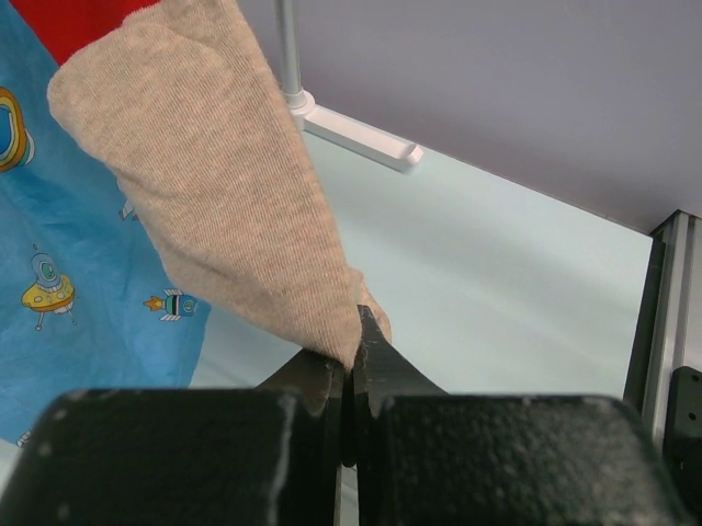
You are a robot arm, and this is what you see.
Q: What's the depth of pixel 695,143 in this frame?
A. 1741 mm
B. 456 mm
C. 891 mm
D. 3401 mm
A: B. 456 mm
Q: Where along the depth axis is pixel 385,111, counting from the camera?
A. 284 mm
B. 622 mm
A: B. 622 mm
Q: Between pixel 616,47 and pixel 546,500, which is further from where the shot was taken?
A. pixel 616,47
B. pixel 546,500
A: A. pixel 616,47
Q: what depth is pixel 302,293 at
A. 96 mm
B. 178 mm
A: A. 96 mm
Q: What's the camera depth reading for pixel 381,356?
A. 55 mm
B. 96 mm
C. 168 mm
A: B. 96 mm
